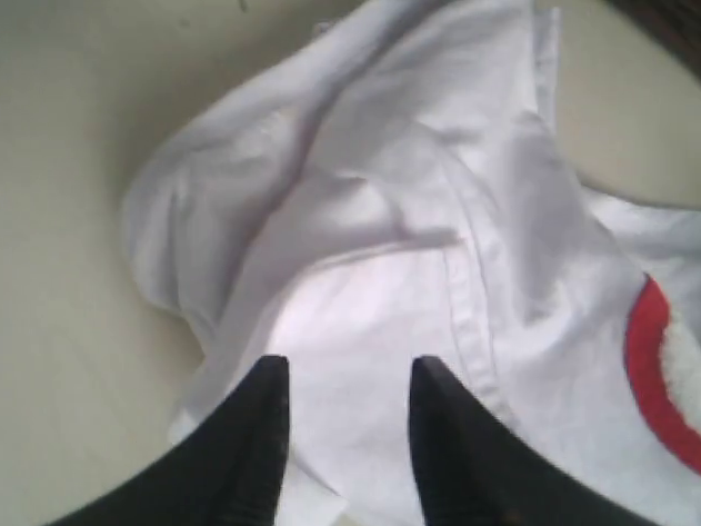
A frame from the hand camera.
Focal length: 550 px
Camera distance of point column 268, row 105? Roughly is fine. Around 23 cm.
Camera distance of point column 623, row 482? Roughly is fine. Around 22 cm.
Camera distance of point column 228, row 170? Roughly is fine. Around 21 cm.
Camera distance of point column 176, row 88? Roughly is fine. Around 27 cm.
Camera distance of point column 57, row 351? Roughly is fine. Around 23 cm.
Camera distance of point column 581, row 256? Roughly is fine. Around 24 cm.
